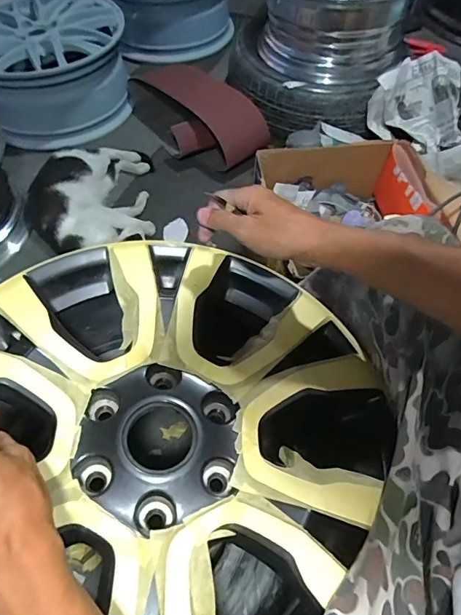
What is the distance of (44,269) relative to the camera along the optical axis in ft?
1.62

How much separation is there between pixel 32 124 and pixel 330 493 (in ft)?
4.33

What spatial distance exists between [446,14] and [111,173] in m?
1.36

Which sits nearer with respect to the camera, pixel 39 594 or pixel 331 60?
pixel 39 594

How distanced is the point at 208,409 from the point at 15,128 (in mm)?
1187

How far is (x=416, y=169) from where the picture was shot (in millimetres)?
935

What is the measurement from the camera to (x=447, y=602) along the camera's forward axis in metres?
0.34

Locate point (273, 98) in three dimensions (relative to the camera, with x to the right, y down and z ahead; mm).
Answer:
(115, -561, 1189)

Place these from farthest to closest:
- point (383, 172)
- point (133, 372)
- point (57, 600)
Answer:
point (383, 172)
point (133, 372)
point (57, 600)

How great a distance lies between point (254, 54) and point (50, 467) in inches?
49.04

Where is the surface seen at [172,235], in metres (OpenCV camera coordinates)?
(-0.143, -0.175, 1.060)

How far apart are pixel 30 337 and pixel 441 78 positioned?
3.977ft

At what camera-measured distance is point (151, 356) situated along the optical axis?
0.47 meters

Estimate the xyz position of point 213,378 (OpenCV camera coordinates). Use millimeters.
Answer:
(-18, 78, 463)

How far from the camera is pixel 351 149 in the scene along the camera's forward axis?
1.02m

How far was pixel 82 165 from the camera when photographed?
1.08 metres

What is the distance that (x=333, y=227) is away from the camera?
0.40 metres

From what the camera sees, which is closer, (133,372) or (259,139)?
(133,372)

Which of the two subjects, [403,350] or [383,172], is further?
[383,172]

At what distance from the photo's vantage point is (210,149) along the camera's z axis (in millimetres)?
1228

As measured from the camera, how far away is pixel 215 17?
1.52m

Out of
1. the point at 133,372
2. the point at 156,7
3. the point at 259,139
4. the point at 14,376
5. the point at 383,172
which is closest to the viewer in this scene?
the point at 14,376

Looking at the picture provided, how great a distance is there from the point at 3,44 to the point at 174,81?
47.5cm
